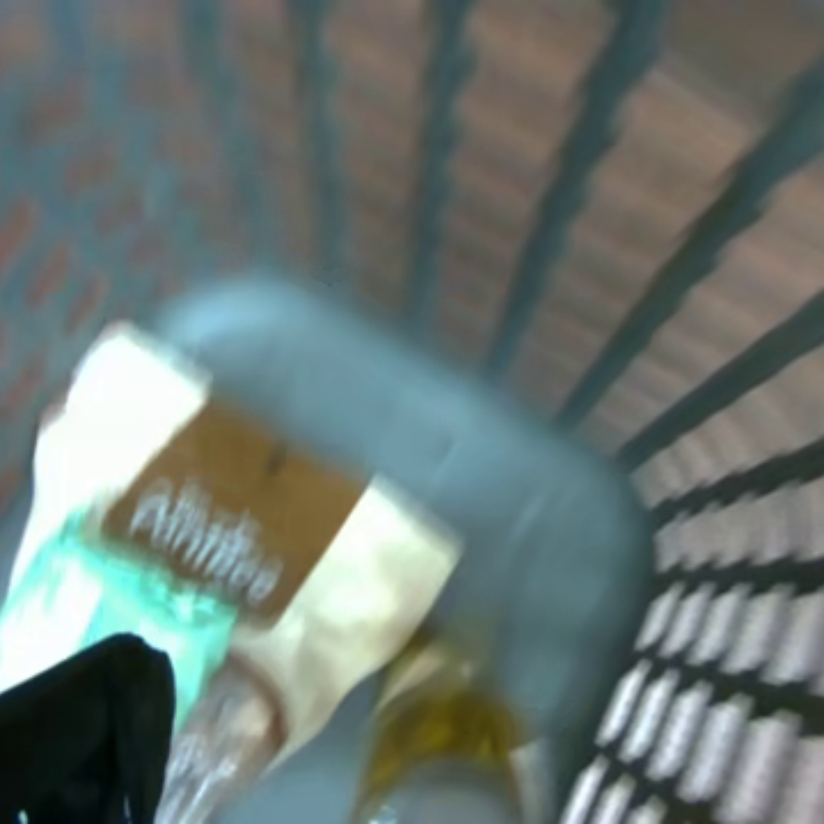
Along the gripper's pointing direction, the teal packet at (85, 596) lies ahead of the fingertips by 10.2 cm.
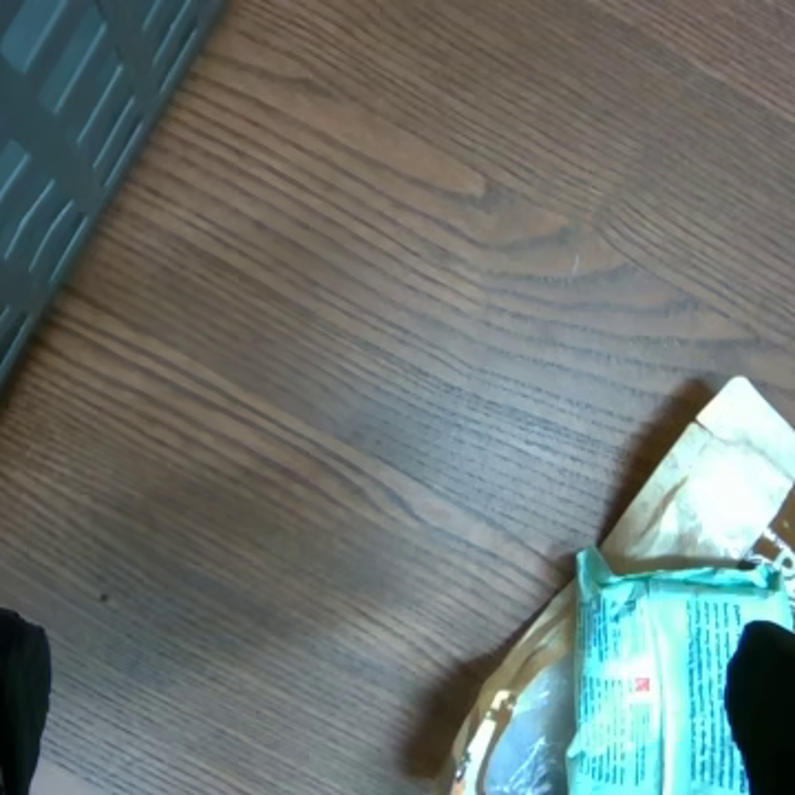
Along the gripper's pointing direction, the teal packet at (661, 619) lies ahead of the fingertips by 12.0 cm.
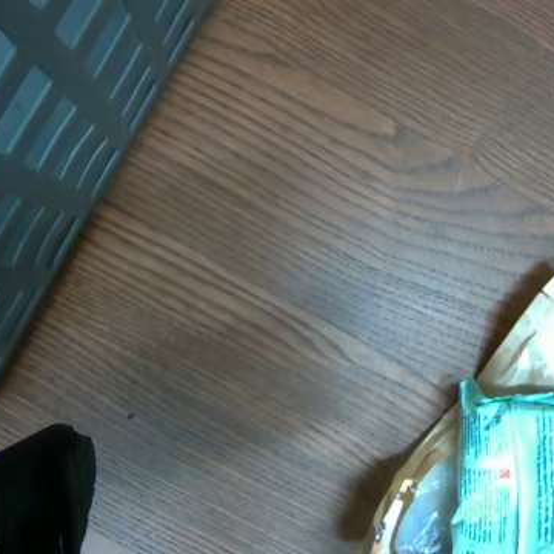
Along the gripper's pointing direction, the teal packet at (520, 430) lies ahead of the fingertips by 12.1 cm.
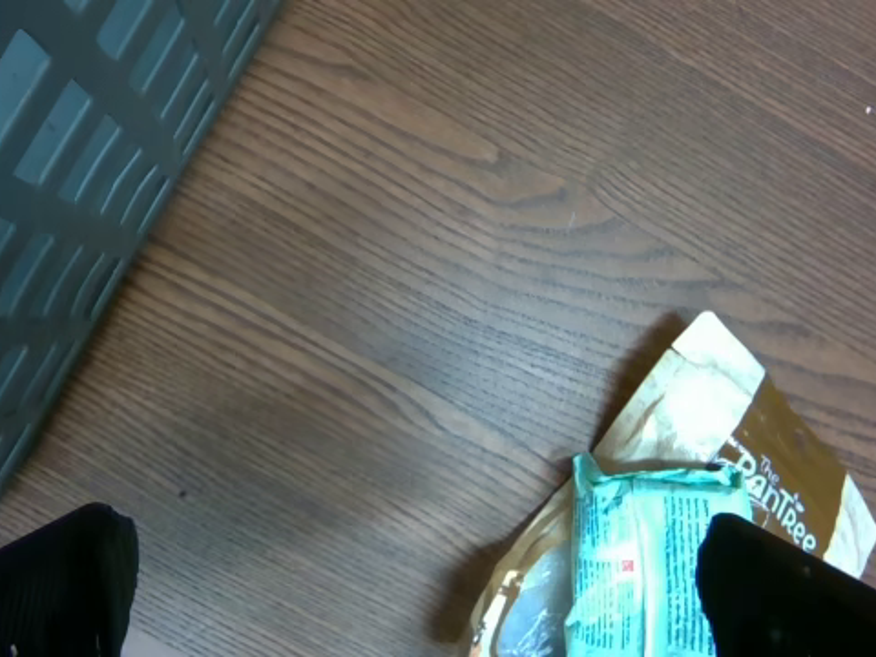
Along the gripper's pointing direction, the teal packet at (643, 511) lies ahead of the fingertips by 12.0 cm.
